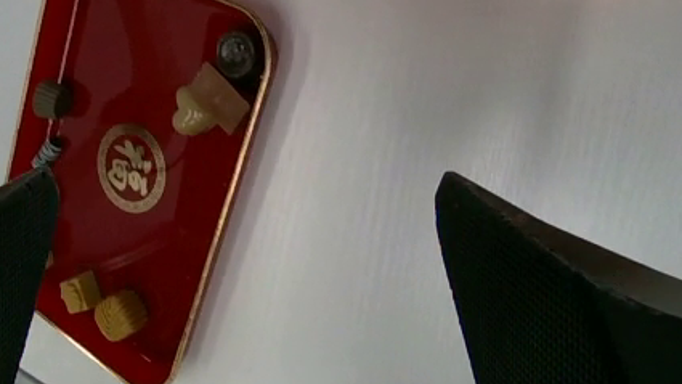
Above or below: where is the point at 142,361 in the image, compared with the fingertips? Below
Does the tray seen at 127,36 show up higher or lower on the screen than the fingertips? Higher
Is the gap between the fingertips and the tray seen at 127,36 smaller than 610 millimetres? Yes
